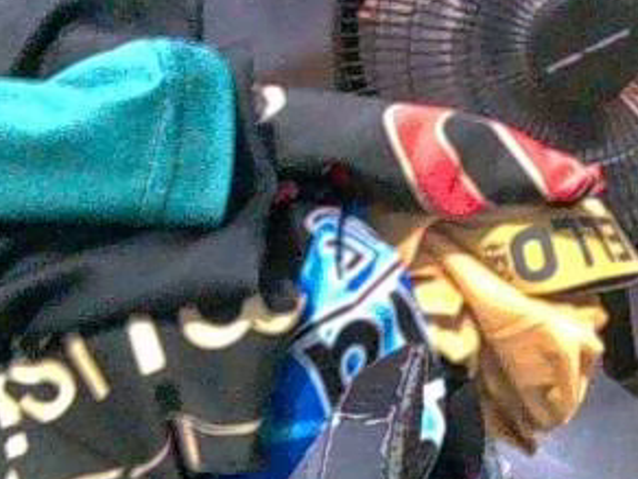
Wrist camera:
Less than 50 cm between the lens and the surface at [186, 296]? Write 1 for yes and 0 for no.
1
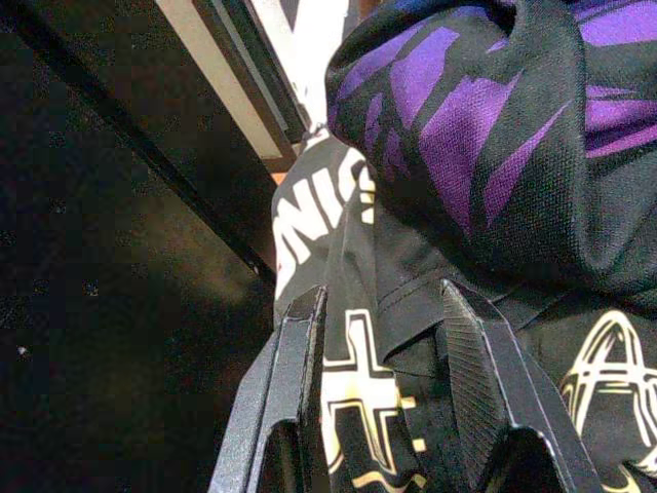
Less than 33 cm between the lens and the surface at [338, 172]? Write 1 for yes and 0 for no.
1
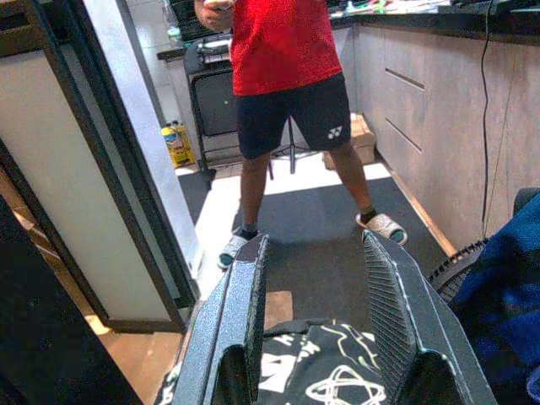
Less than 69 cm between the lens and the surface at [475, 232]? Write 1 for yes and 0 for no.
0
